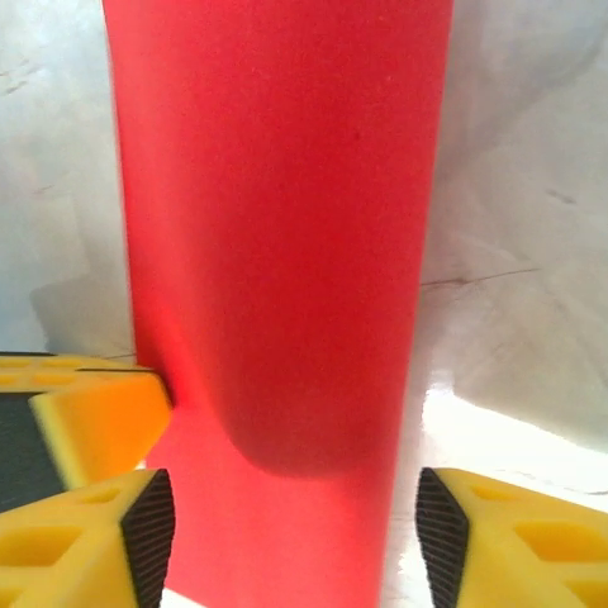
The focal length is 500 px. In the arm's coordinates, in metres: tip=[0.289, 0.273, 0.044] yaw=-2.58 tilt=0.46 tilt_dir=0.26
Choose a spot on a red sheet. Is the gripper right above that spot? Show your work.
Red sheet: pixel (276, 120)
Spot straight below the gripper: (341, 424)
Gap right in the image ≈ -0.011 m
Gap up in the image ≈ 0.066 m
Image right, in the arm's axes = (cos(yaw), sin(yaw)) = (cos(-2.58), sin(-2.58)) = (-0.846, -0.533)
Image up, in the arm's axes = (-sin(yaw), cos(yaw)) = (0.533, -0.846)
Move = gap right × image right + gap up × image up = -0.011 × (-0.846, -0.533) + 0.066 × (0.533, -0.846) = (0.044, -0.050) m
New position = tip + move = (0.289, 0.273) + (0.044, -0.050) = (0.333, 0.223) m
Length of the move = √(0.044² + (-0.050)²) = 0.067 m
Lined up (within 0.02 m)? 0.067 ≥ 0.02, so no
